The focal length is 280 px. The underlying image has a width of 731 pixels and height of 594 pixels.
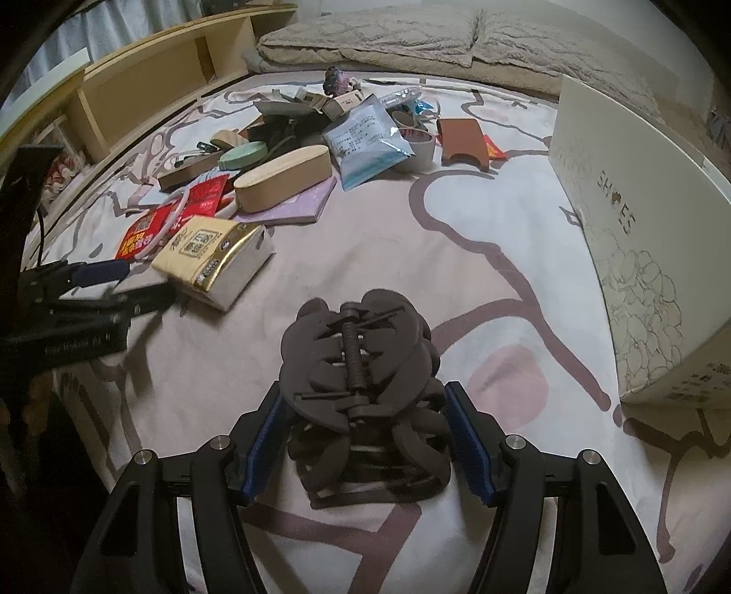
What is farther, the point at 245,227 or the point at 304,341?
the point at 245,227

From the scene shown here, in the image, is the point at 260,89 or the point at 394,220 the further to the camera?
the point at 260,89

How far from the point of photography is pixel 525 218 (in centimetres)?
18.2

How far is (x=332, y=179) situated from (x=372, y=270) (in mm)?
109

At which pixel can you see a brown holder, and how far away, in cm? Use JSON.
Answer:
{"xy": [461, 137], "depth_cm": 23.3}

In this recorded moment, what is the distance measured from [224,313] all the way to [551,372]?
0.18 metres

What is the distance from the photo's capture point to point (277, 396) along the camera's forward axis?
3.92 inches

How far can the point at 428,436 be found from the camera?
0.10 metres

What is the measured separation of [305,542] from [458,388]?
0.09 m

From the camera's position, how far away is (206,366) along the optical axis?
5.18 inches

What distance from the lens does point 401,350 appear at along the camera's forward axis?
10.3cm

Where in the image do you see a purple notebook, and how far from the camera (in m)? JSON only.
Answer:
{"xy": [297, 206], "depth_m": 0.195}

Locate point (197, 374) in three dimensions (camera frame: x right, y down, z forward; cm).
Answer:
(-9.2, 3.2, 12.9)

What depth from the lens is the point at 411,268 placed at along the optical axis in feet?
0.52

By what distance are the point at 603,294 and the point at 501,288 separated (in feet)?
0.28

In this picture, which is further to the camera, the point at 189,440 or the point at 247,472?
the point at 189,440

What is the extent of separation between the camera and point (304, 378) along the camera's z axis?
9.8 centimetres

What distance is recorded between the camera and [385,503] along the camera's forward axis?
9.2 cm

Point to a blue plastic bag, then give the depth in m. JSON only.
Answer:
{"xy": [370, 142], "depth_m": 0.205}

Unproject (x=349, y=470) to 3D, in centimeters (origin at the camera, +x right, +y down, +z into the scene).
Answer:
(-0.7, 6.0, 9.8)

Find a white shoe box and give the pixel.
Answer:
(639,256)

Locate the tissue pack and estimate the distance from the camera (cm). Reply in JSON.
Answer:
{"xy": [214, 256], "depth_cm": 14.0}
